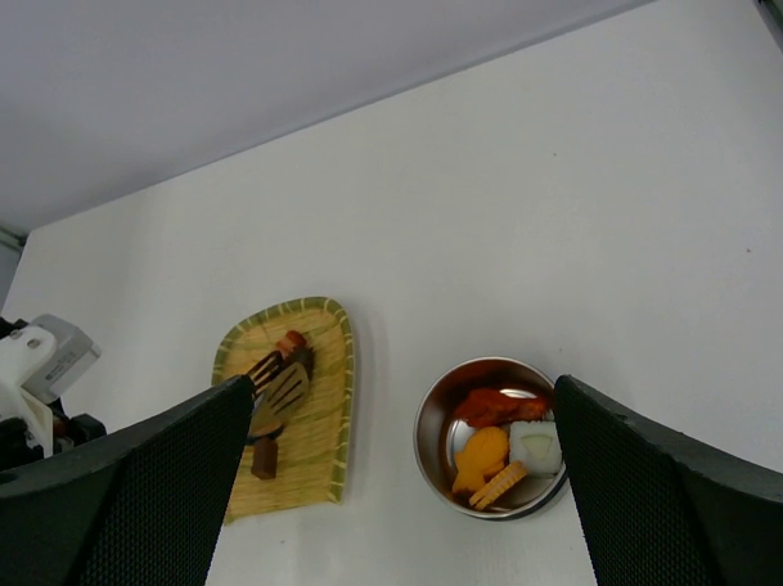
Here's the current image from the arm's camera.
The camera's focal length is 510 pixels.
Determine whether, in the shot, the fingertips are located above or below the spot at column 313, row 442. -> above
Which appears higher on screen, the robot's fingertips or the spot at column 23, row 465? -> the robot's fingertips
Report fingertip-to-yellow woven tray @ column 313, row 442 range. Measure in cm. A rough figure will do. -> 35
